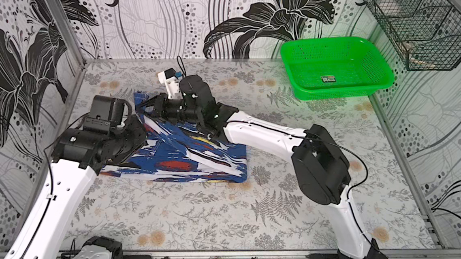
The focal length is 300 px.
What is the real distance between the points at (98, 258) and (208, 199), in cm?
35.2
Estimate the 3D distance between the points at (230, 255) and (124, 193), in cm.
34.9
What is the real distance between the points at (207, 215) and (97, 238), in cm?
30.1
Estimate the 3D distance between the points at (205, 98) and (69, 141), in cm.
30.2
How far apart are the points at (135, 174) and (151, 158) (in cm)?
7.0
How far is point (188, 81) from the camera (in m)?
0.693
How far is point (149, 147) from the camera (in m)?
0.962
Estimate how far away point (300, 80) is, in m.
1.167
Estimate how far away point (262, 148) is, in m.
0.613
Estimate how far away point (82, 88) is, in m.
1.154
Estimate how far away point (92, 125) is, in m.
0.553
